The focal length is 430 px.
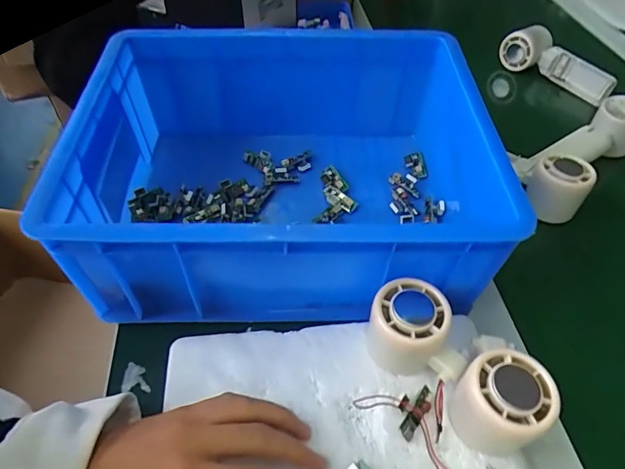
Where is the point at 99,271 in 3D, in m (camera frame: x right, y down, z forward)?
(-0.153, 0.027, 0.312)

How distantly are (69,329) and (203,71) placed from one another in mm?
1031

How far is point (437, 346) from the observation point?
0.992ft

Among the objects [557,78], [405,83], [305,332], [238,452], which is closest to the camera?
[238,452]

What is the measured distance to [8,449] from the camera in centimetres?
25.5

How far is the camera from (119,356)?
34.9 cm

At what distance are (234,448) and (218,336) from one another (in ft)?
0.353

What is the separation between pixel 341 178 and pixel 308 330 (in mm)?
177

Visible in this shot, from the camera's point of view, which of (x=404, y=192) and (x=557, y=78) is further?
(x=557, y=78)

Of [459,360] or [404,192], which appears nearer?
[459,360]

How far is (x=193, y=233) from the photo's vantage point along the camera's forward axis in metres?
0.273

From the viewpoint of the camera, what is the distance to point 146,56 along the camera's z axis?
1.310 ft

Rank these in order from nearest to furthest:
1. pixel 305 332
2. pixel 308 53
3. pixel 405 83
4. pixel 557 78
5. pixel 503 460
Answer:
pixel 503 460
pixel 305 332
pixel 308 53
pixel 405 83
pixel 557 78

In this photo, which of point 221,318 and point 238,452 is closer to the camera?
point 238,452

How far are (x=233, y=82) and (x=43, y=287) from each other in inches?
38.64

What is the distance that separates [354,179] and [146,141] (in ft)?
0.739

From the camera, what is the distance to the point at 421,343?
29.8 cm

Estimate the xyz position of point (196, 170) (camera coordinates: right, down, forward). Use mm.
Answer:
(-146, -81, 546)

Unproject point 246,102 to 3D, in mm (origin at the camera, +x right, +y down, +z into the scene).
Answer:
(-68, -137, 448)

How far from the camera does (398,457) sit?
0.964 ft

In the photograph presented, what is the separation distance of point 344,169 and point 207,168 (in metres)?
0.180

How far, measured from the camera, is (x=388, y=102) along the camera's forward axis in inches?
18.67

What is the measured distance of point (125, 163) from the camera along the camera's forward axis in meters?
0.444
